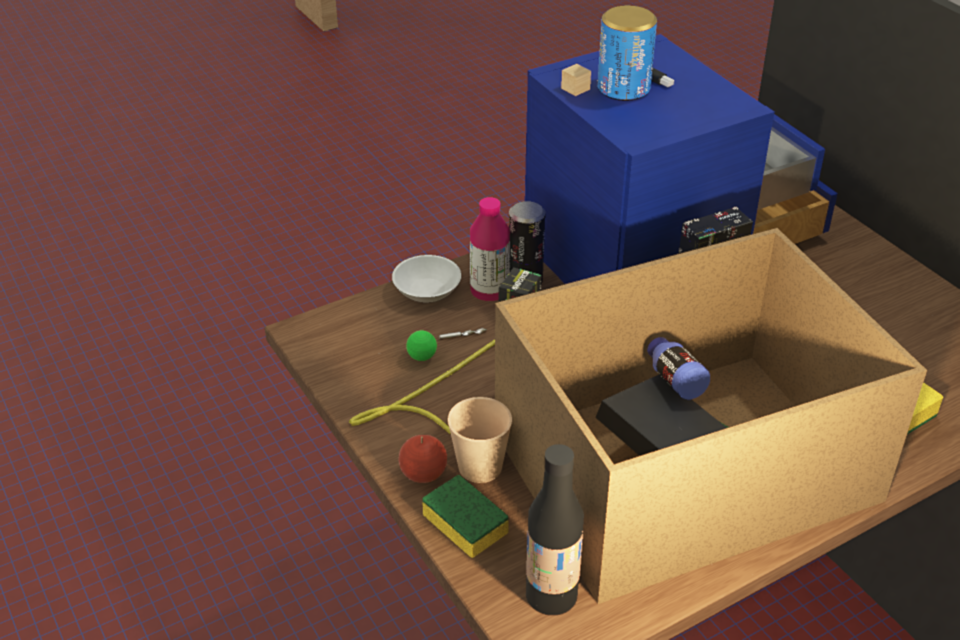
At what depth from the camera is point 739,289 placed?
1.593 meters

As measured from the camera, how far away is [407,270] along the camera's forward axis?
71.91 inches

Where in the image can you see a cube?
[576,79]

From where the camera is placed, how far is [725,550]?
1.409 m

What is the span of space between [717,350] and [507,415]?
0.343 meters

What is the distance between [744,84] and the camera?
379.6 cm

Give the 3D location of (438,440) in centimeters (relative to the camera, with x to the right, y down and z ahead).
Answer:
(-5.2, 15.2, 150.8)

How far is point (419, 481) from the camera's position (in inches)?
58.83

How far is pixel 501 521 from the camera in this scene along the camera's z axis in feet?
4.679

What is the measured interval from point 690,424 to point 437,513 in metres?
0.329

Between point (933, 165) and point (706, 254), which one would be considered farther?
point (933, 165)

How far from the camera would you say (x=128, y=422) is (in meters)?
2.636

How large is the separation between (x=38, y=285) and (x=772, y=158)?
6.407 feet

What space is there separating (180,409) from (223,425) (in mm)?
116

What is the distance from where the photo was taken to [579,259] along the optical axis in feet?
5.775

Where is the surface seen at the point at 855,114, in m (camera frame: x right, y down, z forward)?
(0.590, -0.323, 1.880)

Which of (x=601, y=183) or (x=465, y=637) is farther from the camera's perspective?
(x=465, y=637)

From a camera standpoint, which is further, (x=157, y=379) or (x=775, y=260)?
(x=157, y=379)
